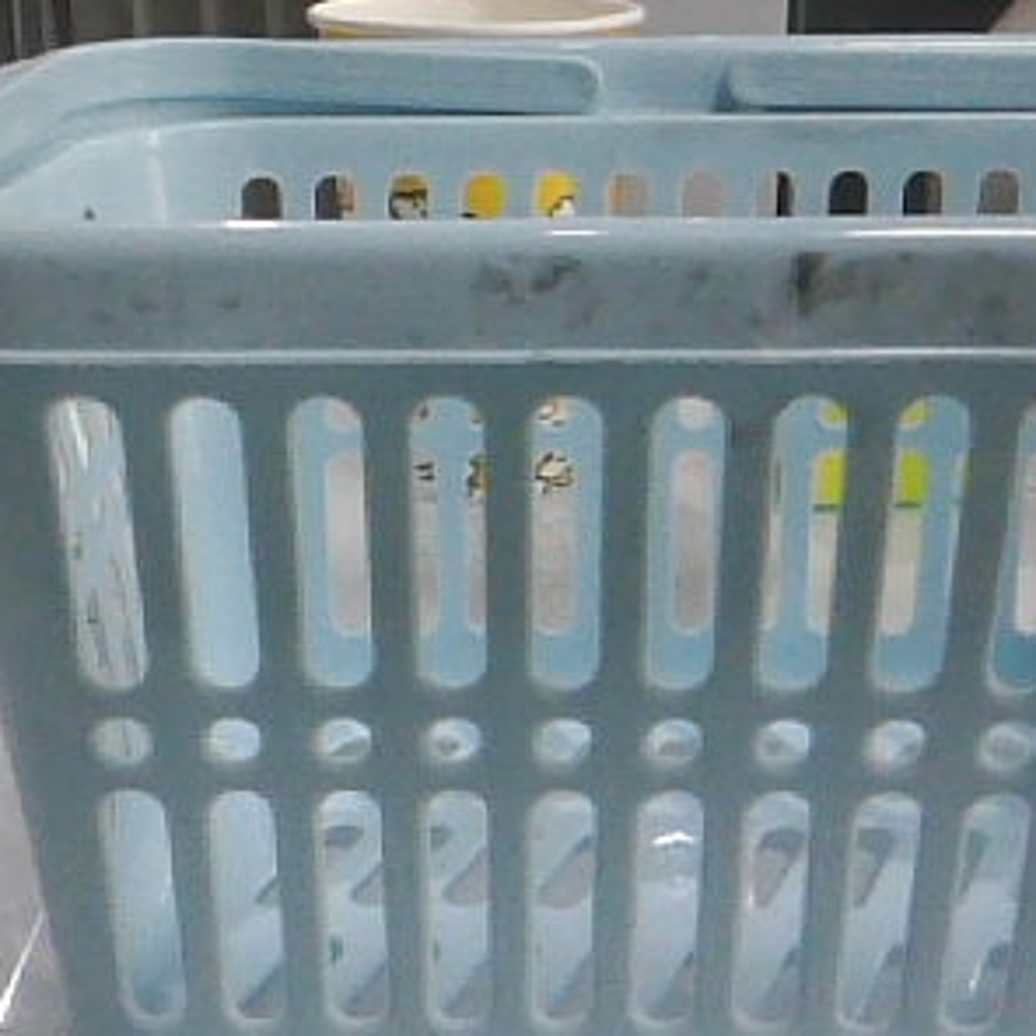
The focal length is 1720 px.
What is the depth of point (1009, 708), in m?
0.291
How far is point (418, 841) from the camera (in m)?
0.307
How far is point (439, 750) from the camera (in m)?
0.299
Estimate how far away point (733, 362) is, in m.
0.264
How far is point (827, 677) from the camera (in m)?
0.288
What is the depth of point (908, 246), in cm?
23.8
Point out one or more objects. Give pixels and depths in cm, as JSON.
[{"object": "yellow popcorn paper cup", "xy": [470, 15], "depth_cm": 68.0}]
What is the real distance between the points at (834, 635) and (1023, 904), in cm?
6.8
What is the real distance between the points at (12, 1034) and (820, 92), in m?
0.299
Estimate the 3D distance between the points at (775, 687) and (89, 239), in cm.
13.2
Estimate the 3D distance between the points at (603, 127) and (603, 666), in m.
0.205
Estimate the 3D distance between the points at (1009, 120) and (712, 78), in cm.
7.7
